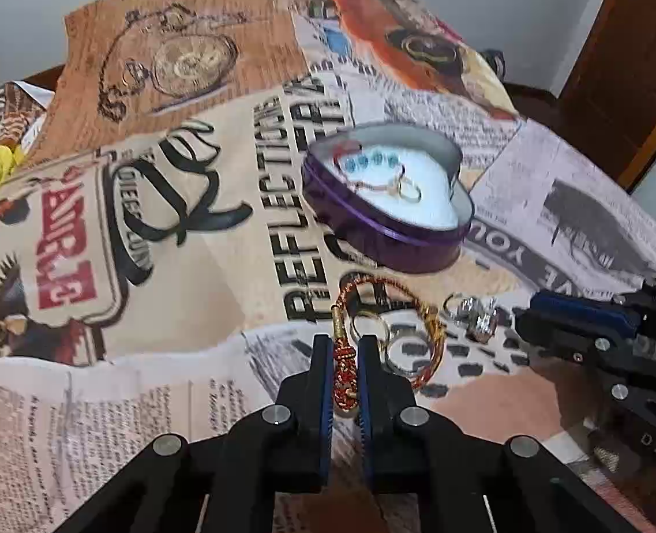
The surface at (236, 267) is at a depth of 17.0 cm.
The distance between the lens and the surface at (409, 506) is 10.4 cm.
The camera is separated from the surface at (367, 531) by 9.6 cm.
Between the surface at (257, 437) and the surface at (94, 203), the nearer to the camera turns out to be the surface at (257, 437).
